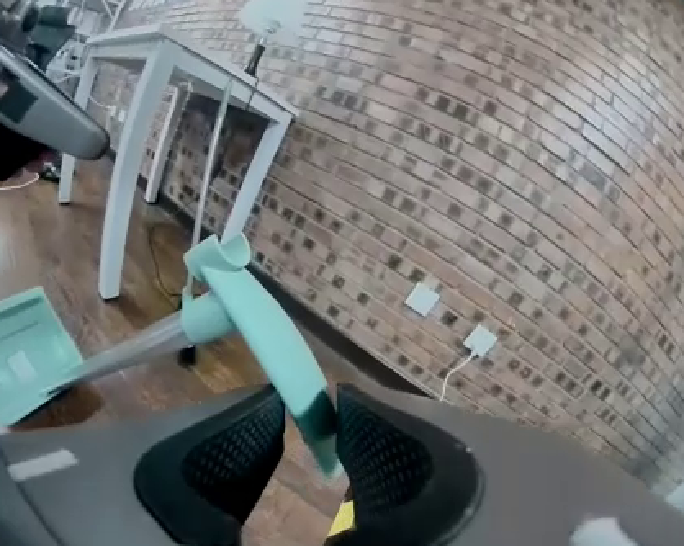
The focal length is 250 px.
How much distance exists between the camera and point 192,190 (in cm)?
110.8

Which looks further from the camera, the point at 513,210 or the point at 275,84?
the point at 275,84

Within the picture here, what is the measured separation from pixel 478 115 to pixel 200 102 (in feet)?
4.201

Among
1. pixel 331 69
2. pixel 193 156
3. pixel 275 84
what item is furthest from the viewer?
pixel 193 156

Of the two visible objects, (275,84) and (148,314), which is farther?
(275,84)

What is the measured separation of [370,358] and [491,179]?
76.9 centimetres

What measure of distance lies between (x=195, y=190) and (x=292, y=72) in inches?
29.26

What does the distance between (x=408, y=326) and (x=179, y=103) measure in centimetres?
157.4

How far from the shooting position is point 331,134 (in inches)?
33.14

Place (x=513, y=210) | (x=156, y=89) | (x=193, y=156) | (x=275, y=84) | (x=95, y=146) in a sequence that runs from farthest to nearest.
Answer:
(x=193, y=156) → (x=275, y=84) → (x=513, y=210) → (x=156, y=89) → (x=95, y=146)

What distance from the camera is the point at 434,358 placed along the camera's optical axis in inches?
34.56

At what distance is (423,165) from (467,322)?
1.810 ft

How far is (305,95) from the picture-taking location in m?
0.837

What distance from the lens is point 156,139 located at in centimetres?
114.3

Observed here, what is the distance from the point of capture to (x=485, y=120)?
677mm

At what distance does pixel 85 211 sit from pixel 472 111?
1.646 m

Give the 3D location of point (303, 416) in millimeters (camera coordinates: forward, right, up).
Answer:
(96, -15, -61)

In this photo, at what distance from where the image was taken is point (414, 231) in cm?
82.2

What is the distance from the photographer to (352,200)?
0.867 meters

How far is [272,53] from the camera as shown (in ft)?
2.735

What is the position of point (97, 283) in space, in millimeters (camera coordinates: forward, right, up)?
(571, -781, -41)

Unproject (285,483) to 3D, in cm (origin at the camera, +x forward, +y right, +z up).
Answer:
(46.2, -11.6, -48.9)

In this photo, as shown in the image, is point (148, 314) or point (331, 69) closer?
point (148, 314)
